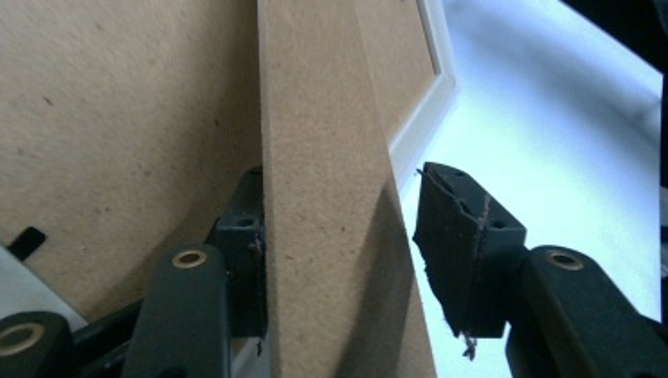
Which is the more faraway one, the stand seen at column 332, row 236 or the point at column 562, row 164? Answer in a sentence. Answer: Of the two, the stand seen at column 332, row 236 and the point at column 562, row 164, the farther is the point at column 562, row 164.
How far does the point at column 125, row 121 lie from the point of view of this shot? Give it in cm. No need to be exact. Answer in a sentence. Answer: The point at column 125, row 121 is at a depth of 11 centimeters.
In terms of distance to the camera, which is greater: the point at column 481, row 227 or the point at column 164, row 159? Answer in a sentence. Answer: Between the point at column 164, row 159 and the point at column 481, row 227, the one that lies farther from the camera is the point at column 164, row 159.
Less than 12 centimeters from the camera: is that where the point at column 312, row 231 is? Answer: yes
